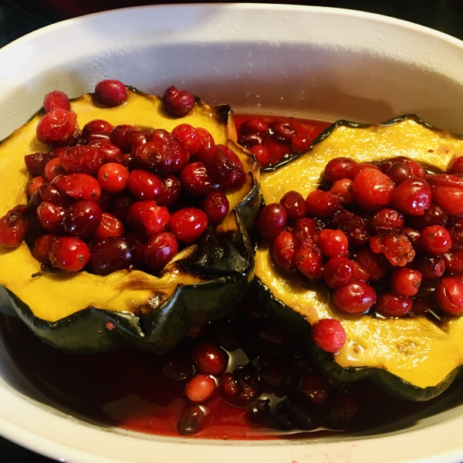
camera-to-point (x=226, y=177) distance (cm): 28
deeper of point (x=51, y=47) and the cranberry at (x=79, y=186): point (x=51, y=47)
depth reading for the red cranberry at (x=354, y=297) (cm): 28
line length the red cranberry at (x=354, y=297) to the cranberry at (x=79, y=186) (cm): 12
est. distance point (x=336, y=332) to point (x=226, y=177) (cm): 8
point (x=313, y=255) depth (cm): 29
